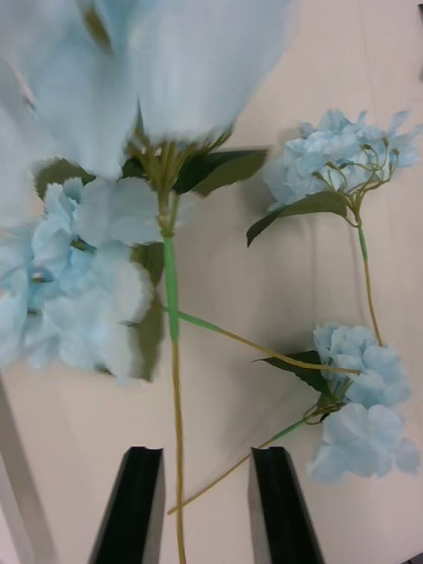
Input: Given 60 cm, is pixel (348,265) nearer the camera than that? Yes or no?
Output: Yes.
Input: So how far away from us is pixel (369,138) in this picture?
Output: Approx. 32.4 cm.
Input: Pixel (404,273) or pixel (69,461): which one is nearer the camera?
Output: Pixel (69,461).
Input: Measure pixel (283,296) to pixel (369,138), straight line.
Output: Approx. 17.7 cm.
